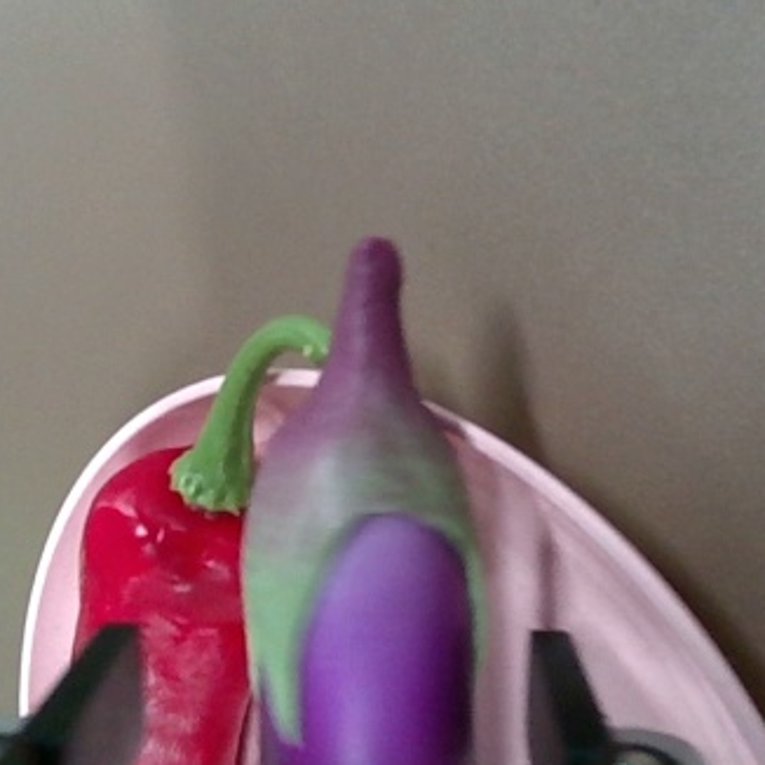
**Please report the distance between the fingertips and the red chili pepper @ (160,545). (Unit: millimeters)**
45 mm

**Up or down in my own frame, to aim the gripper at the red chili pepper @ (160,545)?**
up

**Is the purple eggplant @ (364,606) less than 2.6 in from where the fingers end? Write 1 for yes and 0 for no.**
1

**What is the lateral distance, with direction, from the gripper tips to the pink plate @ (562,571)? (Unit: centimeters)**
4.1 cm to the right

